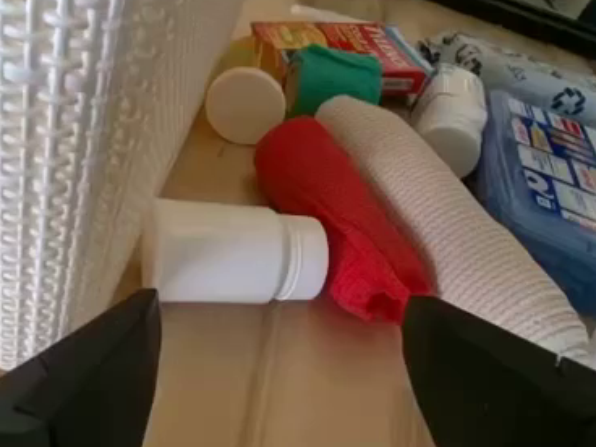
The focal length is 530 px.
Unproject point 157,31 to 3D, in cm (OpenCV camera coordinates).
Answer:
(-3.0, -4.1, 10.9)

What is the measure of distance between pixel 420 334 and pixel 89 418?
61 millimetres

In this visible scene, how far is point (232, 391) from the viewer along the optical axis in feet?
0.58

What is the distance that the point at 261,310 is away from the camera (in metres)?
0.20

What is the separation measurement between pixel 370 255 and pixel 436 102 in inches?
6.85

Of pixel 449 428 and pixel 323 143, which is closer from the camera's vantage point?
pixel 449 428

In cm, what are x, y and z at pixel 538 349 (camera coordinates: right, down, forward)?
(3.6, 1.9, 8.3)

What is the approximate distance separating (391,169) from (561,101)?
0.807 feet

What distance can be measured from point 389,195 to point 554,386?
18.7 centimetres

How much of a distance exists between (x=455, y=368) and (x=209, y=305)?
0.12 meters

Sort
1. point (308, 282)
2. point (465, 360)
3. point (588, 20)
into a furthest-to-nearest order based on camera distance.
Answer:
point (588, 20)
point (308, 282)
point (465, 360)

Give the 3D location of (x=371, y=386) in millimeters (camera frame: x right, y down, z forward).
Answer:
(26, 60, 197)

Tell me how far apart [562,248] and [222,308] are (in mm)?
185

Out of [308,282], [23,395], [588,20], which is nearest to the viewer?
[23,395]

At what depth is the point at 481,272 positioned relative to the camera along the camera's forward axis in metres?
0.23

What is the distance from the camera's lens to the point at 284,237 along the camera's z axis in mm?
210

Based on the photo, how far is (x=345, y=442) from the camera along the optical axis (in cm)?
18.0

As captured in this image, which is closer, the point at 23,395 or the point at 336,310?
the point at 23,395

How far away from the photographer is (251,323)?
0.20 meters

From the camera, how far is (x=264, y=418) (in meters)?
0.17

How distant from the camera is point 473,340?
84mm

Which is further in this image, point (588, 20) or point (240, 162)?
point (588, 20)

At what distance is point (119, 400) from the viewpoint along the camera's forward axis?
75mm
